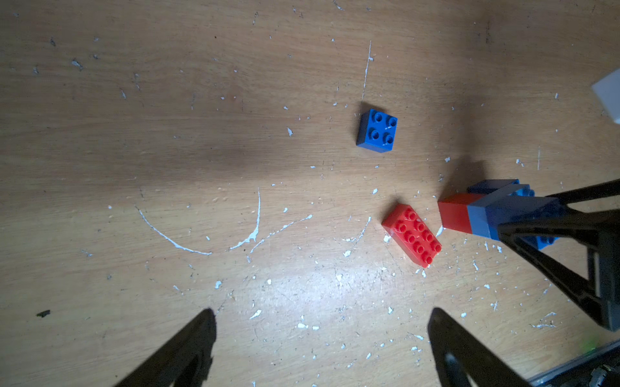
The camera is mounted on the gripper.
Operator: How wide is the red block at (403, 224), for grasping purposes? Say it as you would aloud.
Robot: thirty-five millimetres
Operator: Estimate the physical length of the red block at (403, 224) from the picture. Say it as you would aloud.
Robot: sixty-five millimetres
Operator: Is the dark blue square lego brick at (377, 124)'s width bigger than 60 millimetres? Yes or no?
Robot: no
